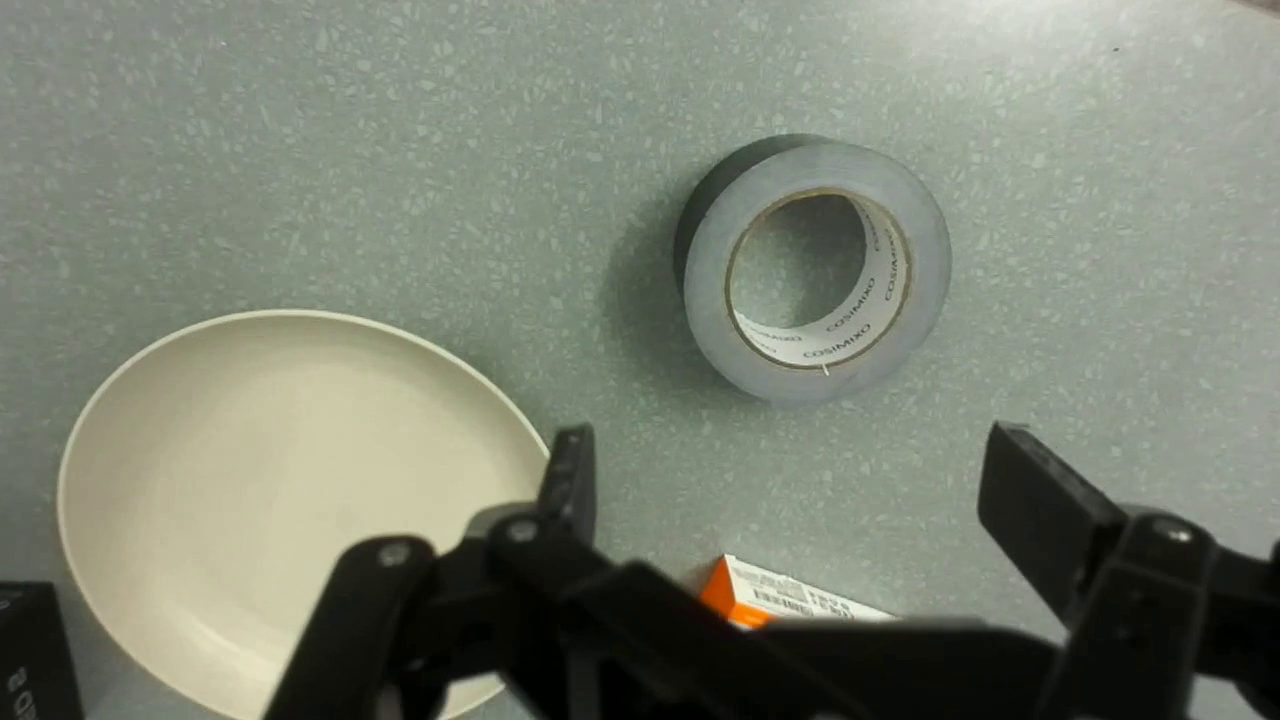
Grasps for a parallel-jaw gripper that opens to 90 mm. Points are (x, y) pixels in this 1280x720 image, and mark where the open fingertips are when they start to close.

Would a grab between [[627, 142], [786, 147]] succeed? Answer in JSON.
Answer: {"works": false, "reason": "finger_hits_object"}

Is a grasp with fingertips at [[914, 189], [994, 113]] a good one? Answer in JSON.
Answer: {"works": false, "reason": "finger_hits_object"}

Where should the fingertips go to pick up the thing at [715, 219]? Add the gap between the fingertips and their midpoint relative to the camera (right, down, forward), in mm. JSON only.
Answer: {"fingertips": [[841, 229], [916, 155]], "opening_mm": 45, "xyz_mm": [106, -77, 331]}

